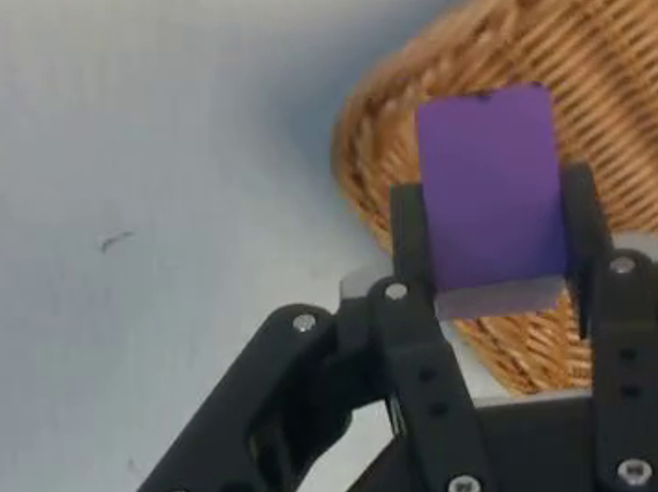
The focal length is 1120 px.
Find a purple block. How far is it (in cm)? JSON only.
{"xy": [496, 242], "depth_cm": 20.7}
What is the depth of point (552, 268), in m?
0.206
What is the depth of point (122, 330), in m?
0.479
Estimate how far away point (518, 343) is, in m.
0.411
